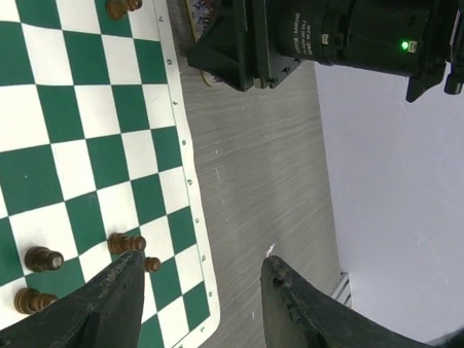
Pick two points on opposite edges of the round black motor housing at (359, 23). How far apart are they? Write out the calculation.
Actual size ~ 10.7 cm
Endpoints: (269, 13), (423, 31)
Size in the image = sqrt((423 - 269)**2 + (31 - 13)**2) = 155 px
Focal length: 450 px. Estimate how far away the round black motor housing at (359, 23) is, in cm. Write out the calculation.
Depth = focal length * actual size / size in the image = 450 * 10.7 / 155 = 31.1 cm
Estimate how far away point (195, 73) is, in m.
0.441
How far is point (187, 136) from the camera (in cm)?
42.2
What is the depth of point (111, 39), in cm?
34.0
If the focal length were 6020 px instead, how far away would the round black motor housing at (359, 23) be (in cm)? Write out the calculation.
Depth = focal length * actual size / size in the image = 6020 * 10.7 / 155 = 415.6 cm
